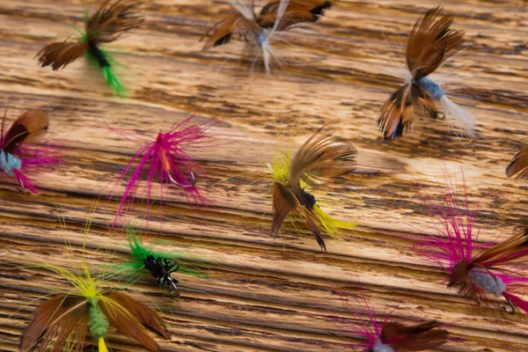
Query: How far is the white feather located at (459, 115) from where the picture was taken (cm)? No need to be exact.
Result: 15
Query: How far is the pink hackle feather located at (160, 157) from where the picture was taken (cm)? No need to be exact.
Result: 15
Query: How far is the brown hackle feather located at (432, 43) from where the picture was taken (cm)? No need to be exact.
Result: 15
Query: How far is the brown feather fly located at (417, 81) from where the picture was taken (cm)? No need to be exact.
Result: 16
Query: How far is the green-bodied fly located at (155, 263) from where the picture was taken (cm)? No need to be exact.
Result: 14
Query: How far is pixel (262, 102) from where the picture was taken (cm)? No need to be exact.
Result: 16
